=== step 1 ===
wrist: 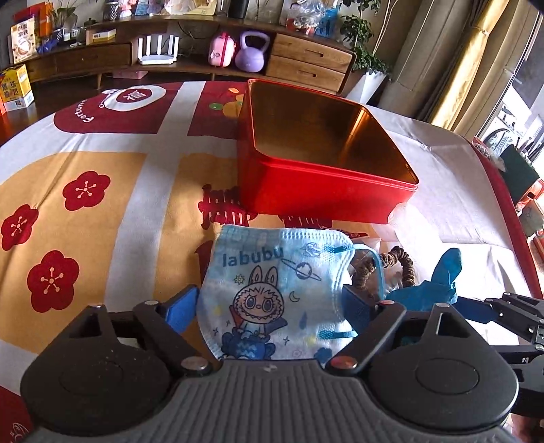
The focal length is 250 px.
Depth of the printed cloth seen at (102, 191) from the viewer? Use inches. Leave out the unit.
8.0
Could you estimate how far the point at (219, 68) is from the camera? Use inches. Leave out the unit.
51.1
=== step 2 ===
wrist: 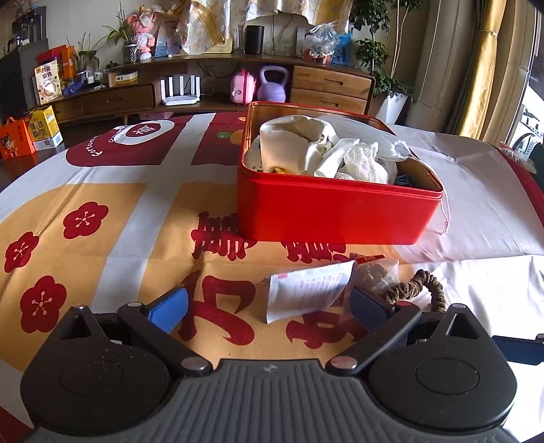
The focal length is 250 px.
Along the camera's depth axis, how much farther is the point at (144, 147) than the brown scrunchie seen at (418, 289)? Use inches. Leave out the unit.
6.5
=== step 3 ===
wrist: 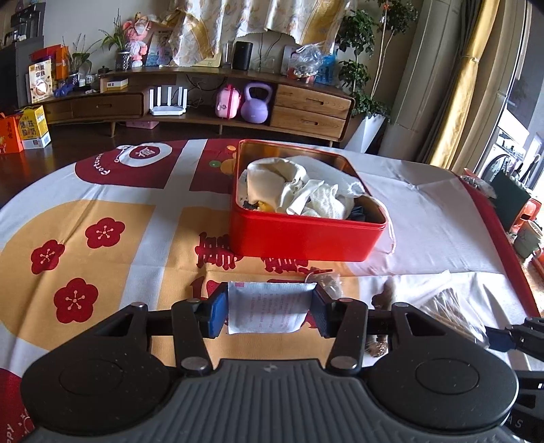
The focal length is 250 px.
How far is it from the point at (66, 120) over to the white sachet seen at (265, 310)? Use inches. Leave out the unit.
77.7
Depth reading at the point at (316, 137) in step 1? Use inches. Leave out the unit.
14.0
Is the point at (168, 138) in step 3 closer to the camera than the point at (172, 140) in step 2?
no
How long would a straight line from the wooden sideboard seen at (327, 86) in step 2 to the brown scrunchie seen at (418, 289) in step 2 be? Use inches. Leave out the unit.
57.9
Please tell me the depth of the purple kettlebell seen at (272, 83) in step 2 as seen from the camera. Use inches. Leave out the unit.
52.6
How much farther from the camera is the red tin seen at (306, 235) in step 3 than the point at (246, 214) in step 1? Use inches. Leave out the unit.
1.5
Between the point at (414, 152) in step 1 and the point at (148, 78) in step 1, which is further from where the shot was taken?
point at (148, 78) in step 1
